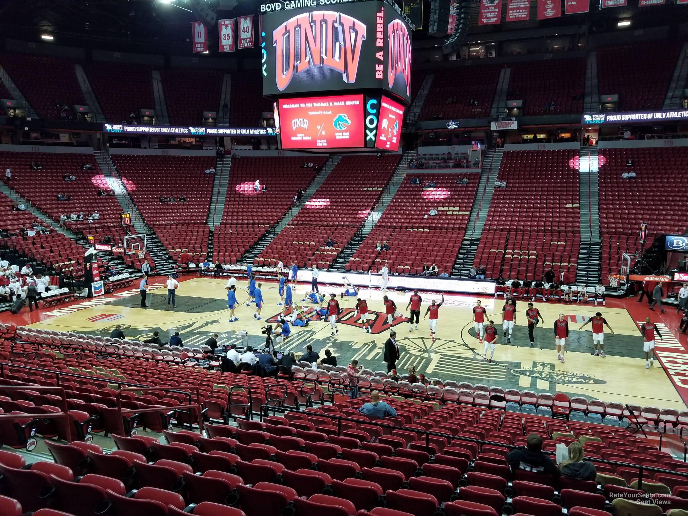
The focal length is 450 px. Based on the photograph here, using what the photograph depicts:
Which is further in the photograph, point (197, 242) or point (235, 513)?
point (197, 242)

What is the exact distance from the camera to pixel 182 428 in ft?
25.3

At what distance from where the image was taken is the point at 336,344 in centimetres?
1627

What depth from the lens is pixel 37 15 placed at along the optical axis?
34406 millimetres

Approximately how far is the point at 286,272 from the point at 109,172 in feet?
59.4

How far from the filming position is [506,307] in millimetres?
16266

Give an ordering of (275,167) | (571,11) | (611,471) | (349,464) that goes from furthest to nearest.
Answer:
(275,167)
(571,11)
(611,471)
(349,464)

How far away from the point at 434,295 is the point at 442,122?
1611cm

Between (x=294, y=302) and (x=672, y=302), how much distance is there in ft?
57.6

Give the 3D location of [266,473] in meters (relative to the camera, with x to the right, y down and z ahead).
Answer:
(-0.77, 2.14, 4.52)

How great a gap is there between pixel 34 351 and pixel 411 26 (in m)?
15.7

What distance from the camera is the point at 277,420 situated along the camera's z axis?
24.1 feet

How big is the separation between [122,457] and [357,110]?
460 inches

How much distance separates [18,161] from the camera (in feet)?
104

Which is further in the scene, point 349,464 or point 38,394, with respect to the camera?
point 38,394

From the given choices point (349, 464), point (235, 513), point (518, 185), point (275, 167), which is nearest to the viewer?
point (235, 513)

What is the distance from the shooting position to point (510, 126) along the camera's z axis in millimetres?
32000

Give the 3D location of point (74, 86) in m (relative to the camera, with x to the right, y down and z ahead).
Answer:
(-22.08, -14.04, 37.19)

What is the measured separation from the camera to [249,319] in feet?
63.2

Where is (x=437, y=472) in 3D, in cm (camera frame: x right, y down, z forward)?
(105, 242, 511)

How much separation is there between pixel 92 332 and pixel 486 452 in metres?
16.2

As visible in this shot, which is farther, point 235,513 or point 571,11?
point 571,11

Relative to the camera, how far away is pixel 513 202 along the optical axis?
29.1m
